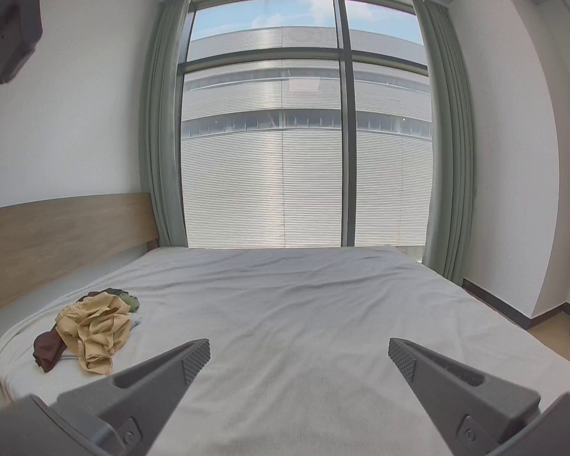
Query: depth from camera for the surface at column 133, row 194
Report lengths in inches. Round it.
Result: Approximately 50 inches
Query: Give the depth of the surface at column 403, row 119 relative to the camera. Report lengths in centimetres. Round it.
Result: Approximately 133 centimetres
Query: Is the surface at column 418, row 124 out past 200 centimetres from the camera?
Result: No
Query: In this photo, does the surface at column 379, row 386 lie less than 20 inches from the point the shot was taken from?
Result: Yes
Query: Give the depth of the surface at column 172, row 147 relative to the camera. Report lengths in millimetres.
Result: Approximately 1387 millimetres
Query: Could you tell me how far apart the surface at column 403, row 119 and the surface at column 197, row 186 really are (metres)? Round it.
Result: Approximately 1.80 metres
